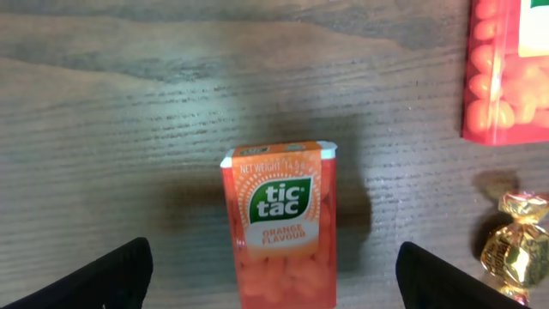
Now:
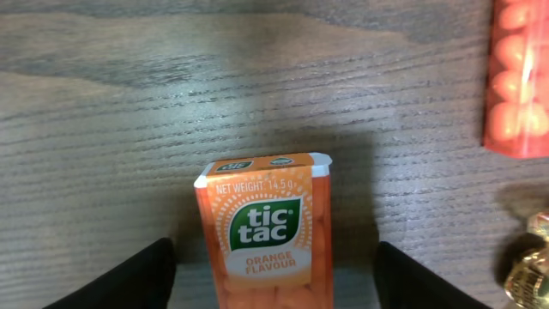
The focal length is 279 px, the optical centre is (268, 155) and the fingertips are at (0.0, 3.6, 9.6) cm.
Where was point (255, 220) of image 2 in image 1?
[272, 196]
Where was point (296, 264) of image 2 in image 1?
[305, 236]
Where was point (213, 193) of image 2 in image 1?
[237, 172]
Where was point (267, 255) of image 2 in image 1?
[281, 227]
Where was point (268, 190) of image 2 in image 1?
[284, 170]
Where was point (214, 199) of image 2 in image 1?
[237, 178]
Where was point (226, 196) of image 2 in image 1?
[248, 175]
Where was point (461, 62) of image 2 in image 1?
[443, 66]
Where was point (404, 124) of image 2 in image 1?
[396, 118]
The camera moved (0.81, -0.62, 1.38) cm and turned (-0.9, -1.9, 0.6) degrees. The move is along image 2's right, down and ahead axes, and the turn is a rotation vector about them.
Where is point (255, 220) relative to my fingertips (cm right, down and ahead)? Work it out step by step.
Match in image 1: (272, 196)
Lens distortion: small
Corrected for the turn = (272, 196) rotated by (0.9, 1.9, -0.6) degrees = (282, 191)
Shift in y = 191 - 220 = -29 px
Pixels from centre = 191 - 155 = 36 px
Depth = (focal length * move down - pixels from centre * move ahead) / shift = (279 * (-0.62) - 36 * 1.38) / (-29) = (-172.98 - 49.68) / (-29) = -222.66 / (-29) = 7.7 cm
Right of the camera = (x - centre x) * depth / focal length = (255 - 268) * 7.7 / 279 = -0.4 cm
Down from the camera = (y - centre y) * depth / focal length = (220 - 155) * 7.7 / 279 = 1.8 cm
From the fingertips = (right, down, depth) - fingertips = (-0.4, 1.8, 7.7) - (0.0, 3.6, 9.6) = (-0.4, -1.8, -1.9) cm
Between the fingers? no
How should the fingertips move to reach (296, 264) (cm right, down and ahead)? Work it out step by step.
Match in image 1: (305, 236)
Lens distortion: small
Corrected for the turn = (305, 236) rotated by (0.9, 1.9, -0.6) degrees = (315, 231)
Shift in y = 231 - 264 = -33 px
Pixels from centre = 231 - 155 = 76 px
Depth = (focal length * move down - pixels from centre * move ahead) / shift = (279 * (-0.62) - 76 * 1.38) / (-33) = (-172.98 - 104.88) / (-33) = -277.86 / (-33) = 8.4 cm
Right of the camera = (x - centre x) * depth / focal length = (296 - 268) * 8.4 / 279 = 0.8 cm
Down from the camera = (y - centre y) * depth / focal length = (264 - 155) * 8.4 / 279 = 3.3 cm
From the fingertips = (right, down, depth) - fingertips = (0.8, 3.3, 8.4) - (0.0, 3.6, 9.6) = (0.8, -0.3, -1.2) cm
Between the fingers? yes
